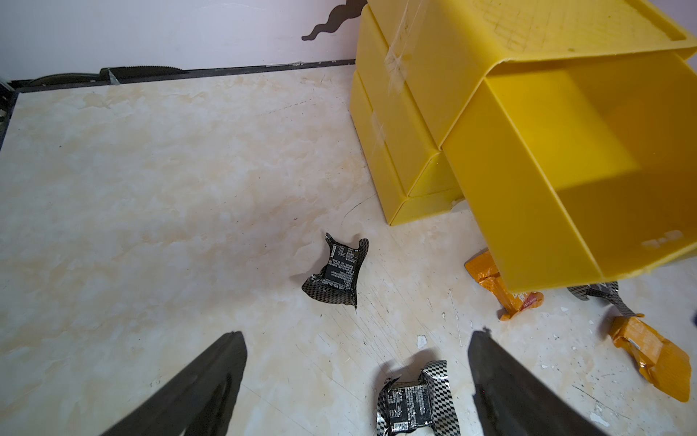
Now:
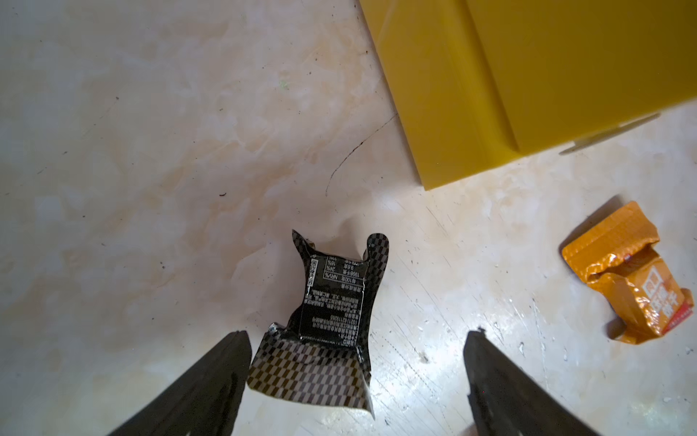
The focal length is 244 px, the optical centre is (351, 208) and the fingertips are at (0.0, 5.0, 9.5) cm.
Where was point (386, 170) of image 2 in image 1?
[371, 216]
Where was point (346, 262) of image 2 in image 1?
[349, 249]
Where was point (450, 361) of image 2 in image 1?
[401, 315]
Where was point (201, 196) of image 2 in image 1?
[286, 218]
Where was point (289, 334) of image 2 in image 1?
[320, 277]
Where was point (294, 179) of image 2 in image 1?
[327, 216]
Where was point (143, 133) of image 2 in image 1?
[267, 191]
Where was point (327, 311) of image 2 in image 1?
[338, 269]
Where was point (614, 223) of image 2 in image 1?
[492, 252]
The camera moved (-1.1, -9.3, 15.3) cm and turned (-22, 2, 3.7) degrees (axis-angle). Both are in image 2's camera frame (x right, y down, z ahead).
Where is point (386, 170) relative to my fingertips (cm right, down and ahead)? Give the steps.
In image 1: (371, 216)
Lens distortion: small, but non-square pixels can throw off triangulation
Estimated depth ≈ 15.8 cm
Right of the camera ≈ 2.3 cm
Down from the camera ≈ -2.3 cm
From the fingertips = (right, down, depth) - fingertips = (2.3, -2.3, 15.8) - (0.0, 5.0, 9.5) = (2.3, -7.3, 6.3) cm
Is that point where the fingertips would close? no
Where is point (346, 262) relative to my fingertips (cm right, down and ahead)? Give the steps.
In image 1: (349, 249)
Lens distortion: small
Without the rotation = (349, 249) rotated by (22, -2, -3.7) degrees = (340, 154)
Disparity in y = 154 - 262 = -108 px
Pixels from centre = 154 - 208 = -54 px
Depth = (focal length · move down - pixels from centre · move ahead) / disparity = (244 · (-9.3) - (-54) · 15.3) / (-108) = (-2269.2 - (-826.2)) / (-108) = -1443 / (-108) = 13.4 cm
Right of the camera ≈ -0.2 cm
Down from the camera ≈ 2.8 cm
From the fingertips = (right, down, depth) - fingertips = (-0.2, 2.8, 13.4) - (0.0, 5.0, 9.5) = (-0.2, -2.2, 3.9) cm
Is that point where the fingertips would close? no
